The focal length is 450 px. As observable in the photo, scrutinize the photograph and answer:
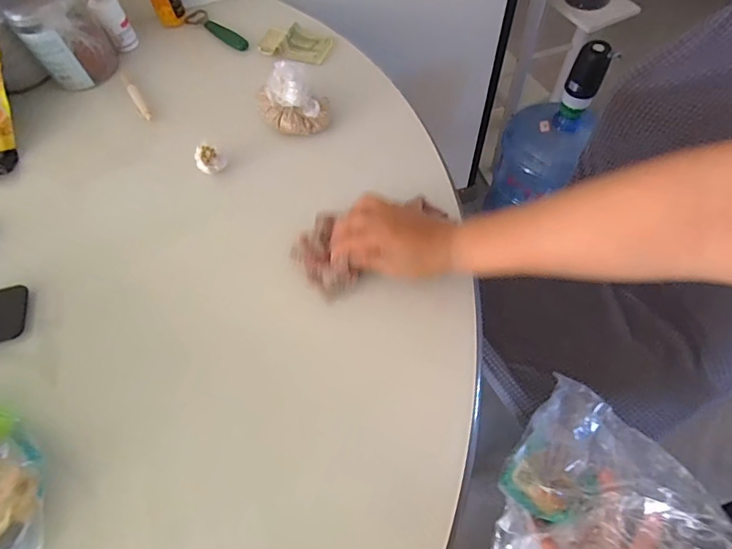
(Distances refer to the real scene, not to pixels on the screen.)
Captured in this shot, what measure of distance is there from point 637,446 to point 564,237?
21.8 centimetres

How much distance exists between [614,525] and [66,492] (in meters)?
0.481

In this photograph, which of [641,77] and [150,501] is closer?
[150,501]

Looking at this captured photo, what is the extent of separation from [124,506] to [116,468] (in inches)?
1.50

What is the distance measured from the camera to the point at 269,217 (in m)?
0.561

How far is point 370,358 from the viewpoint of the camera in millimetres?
538

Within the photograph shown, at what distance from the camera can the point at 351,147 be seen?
0.577 m

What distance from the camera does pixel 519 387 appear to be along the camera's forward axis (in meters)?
0.711

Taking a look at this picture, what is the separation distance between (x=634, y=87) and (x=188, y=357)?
70.9cm

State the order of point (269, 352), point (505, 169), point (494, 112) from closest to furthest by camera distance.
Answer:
1. point (269, 352)
2. point (505, 169)
3. point (494, 112)

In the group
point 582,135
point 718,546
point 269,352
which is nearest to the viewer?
point 718,546

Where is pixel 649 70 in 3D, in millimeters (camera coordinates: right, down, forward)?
(400, -288, 632)

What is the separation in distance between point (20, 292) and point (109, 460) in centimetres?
21.7

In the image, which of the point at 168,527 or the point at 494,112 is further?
the point at 494,112

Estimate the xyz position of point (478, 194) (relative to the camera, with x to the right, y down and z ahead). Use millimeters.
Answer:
(343, -243, 1361)

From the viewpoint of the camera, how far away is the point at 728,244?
0.276 m

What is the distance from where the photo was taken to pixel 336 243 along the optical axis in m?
0.464

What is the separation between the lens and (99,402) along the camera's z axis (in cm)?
45.9

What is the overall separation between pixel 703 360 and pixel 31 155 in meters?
1.021

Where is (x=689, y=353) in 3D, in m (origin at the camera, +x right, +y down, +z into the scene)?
(0.504, 0.124, 0.699)

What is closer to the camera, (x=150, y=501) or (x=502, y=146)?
(x=150, y=501)

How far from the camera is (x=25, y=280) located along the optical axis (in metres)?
0.500

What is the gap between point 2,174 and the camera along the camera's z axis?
59.3cm
